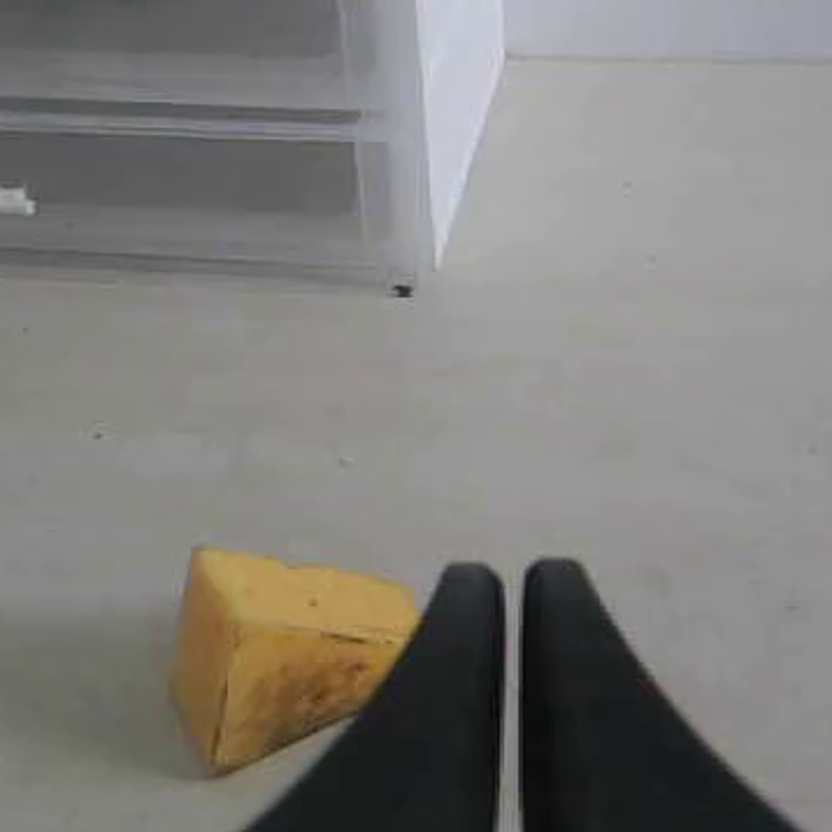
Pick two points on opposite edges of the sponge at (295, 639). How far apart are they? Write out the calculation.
Actual span: about 4.8 cm
Edge pixels: (276, 752), (308, 564)
Span in the image = sqrt((308 - 276)^2 + (752 - 564)^2) = 191 px
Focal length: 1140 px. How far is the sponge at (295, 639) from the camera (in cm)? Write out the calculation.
Depth = focal length * actual span / span in the image = 1140 * 4.8 / 191 = 28.6 cm
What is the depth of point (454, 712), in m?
0.09
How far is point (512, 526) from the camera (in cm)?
36.5
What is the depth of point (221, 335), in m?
0.45
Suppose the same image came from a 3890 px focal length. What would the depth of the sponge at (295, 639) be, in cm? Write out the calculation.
Depth = focal length * actual span / span in the image = 3890 * 4.8 / 191 = 97.8 cm
